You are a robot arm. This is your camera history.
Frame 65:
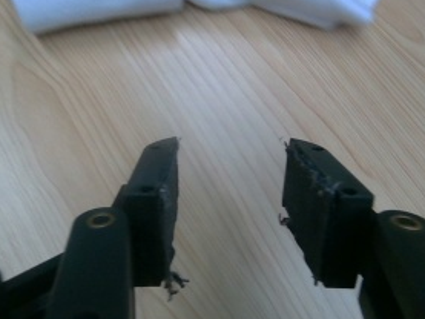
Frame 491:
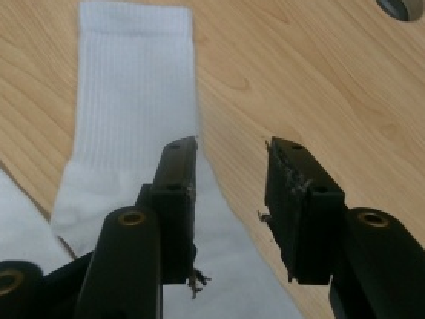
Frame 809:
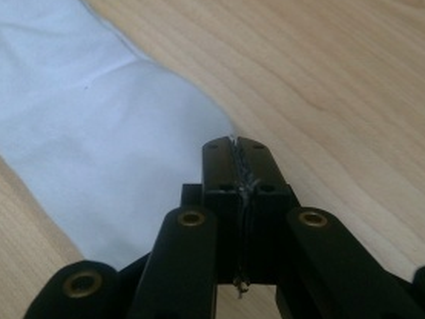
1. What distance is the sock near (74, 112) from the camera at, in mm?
About 165 mm.
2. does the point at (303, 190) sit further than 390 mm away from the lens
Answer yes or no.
No.
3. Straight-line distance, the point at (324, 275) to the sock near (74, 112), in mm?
About 146 mm.
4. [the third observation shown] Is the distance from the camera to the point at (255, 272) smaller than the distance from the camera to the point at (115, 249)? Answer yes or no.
Yes.
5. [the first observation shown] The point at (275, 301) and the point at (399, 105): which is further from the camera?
The point at (399, 105).
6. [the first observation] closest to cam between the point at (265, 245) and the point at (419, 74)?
The point at (265, 245).
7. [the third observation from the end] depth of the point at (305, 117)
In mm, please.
About 187 mm.
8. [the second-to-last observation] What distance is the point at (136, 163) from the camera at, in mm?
About 187 mm.
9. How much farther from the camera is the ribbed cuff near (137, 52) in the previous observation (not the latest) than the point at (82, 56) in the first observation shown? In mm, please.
29 mm.
